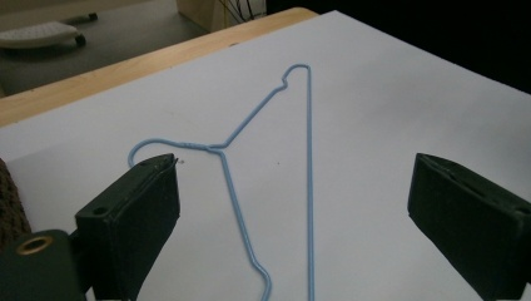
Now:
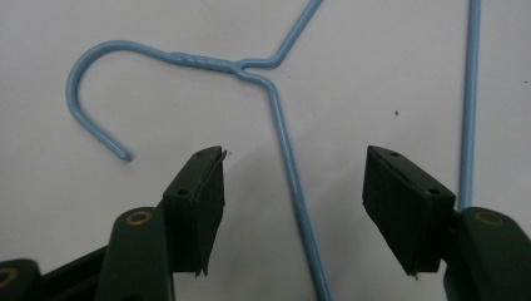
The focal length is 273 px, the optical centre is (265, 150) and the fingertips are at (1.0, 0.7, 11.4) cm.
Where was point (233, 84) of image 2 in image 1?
[205, 155]
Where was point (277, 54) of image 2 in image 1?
[227, 141]
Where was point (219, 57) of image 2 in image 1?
[200, 143]
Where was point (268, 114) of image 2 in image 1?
[221, 166]
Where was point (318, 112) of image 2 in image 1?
[244, 165]
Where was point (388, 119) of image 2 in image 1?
[275, 166]
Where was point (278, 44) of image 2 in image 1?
[227, 137]
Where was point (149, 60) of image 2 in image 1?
[167, 145]
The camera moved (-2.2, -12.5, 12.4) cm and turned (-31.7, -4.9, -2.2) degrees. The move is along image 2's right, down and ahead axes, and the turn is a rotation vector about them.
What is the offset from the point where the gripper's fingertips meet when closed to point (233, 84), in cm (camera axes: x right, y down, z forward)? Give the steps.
In image 1: (205, 155)
Lens distortion: small
Without the rotation = (205, 155) rotated by (31.7, 4.9, 2.2) degrees = (225, -13)
Shift in y = -13 - 84 = -97 px
Pixels from centre = -13 - 150 = -163 px
Depth = (focal length * move down - pixels from centre * move ahead) / shift = (273 * (-12.5) - (-163) * 12.4) / (-97) = (-3412.5 - (-2021.2)) / (-97) = -1391.3 / (-97) = 14.3 cm
Right of the camera = (x - centre x) * depth / focal length = (233 - 265) * 14.3 / 273 = -1.7 cm
Down from the camera = (y - centre y) * depth / focal length = (84 - 150) * 14.3 / 273 = -3.5 cm
From the fingertips = (right, down, depth) - fingertips = (-1.7, -3.5, 14.3) - (1.0, 0.7, 11.4) = (-2.7, -4.2, 2.9) cm
Between the fingers? no
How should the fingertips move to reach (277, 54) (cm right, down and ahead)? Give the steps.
In image 1: (227, 141)
Lens distortion: small
Without the rotation = (227, 141) rotated by (31.7, 4.9, 2.2) degrees = (250, -32)
Shift in y = -32 - 54 = -86 px
Pixels from centre = -32 - 150 = -182 px
Depth = (focal length * move down - pixels from centre * move ahead) / shift = (273 * (-12.5) - (-182) * 12.4) / (-86) = (-3412.5 - (-2256.8)) / (-86) = -1155.7 / (-86) = 13.4 cm
Right of the camera = (x - centre x) * depth / focal length = (277 - 265) * 13.4 / 273 = 0.6 cm
Down from the camera = (y - centre y) * depth / focal length = (54 - 150) * 13.4 / 273 = -4.7 cm
From the fingertips = (right, down, depth) - fingertips = (0.6, -4.7, 13.4) - (1.0, 0.7, 11.4) = (-0.4, -5.4, 2.0) cm
Between the fingers? no
